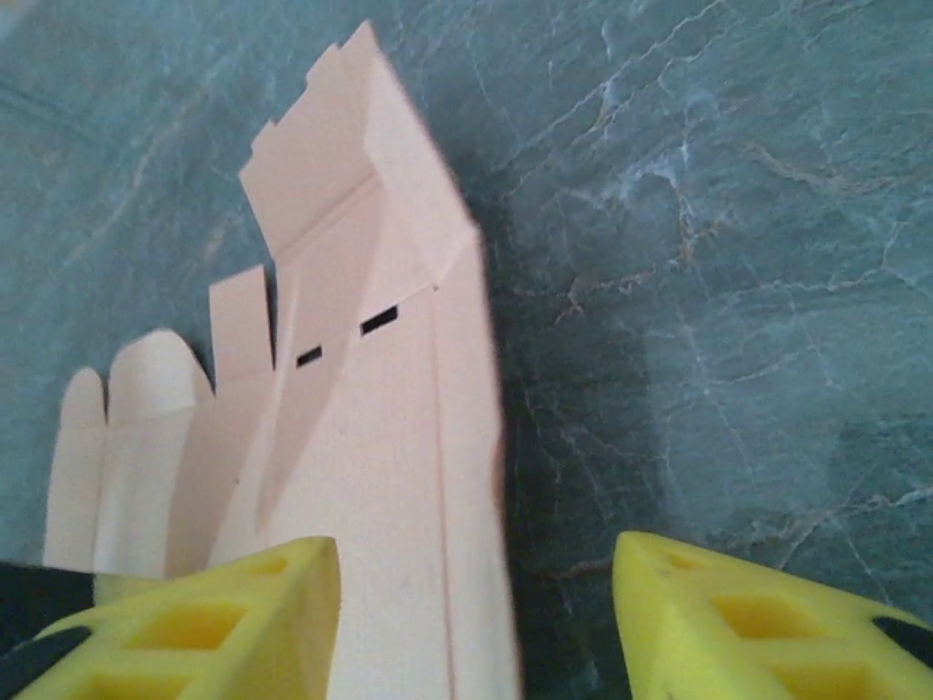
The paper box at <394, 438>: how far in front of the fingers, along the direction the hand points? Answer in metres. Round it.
about 0.07 metres
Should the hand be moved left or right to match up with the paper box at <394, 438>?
left
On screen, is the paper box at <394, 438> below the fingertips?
no
